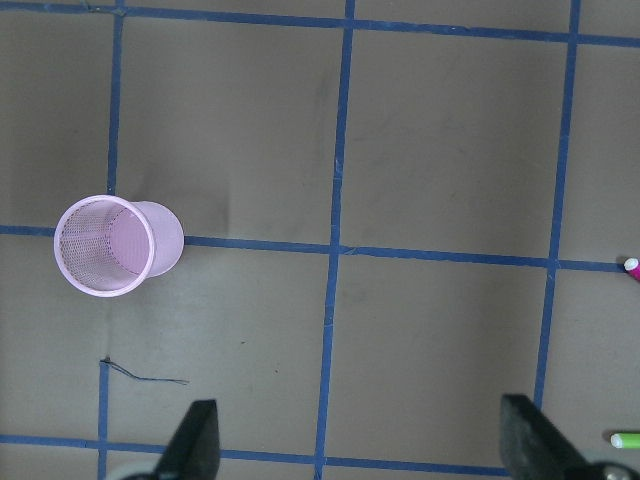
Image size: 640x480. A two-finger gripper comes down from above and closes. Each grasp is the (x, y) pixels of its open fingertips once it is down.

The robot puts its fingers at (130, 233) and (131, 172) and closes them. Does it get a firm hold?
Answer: Yes

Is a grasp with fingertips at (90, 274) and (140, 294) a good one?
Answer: No

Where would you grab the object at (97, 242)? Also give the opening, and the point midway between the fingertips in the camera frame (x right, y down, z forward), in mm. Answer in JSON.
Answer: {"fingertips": [[94, 179], [114, 223]], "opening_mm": 44, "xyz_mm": [-202, -36, 432]}

